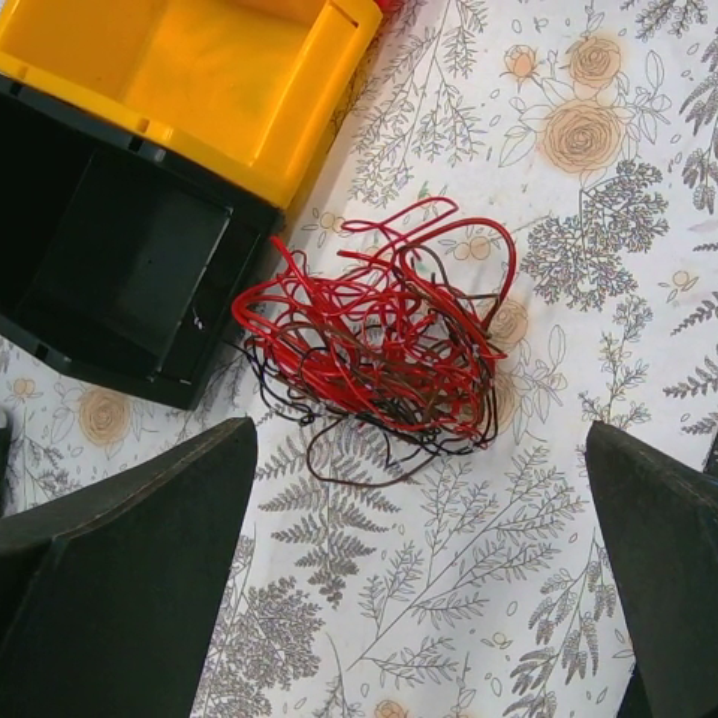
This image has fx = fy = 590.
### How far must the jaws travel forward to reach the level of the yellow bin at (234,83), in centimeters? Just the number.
28.2

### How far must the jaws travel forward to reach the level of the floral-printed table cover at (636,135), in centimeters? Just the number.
20.0

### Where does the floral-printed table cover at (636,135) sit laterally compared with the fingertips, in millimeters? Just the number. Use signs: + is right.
107

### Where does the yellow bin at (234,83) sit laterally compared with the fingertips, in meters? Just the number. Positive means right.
-0.120

